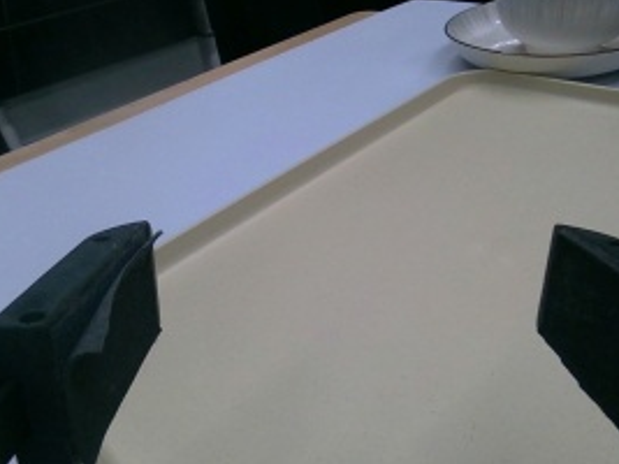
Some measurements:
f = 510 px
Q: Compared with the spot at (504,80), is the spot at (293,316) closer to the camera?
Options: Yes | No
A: Yes
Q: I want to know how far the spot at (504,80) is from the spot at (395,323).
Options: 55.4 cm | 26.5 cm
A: 26.5 cm
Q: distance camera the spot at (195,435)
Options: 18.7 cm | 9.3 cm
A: 18.7 cm
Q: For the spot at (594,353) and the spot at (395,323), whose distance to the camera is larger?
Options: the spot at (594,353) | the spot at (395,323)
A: the spot at (395,323)
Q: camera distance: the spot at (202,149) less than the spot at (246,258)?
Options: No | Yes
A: No
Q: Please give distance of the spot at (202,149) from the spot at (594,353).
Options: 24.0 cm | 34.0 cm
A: 34.0 cm
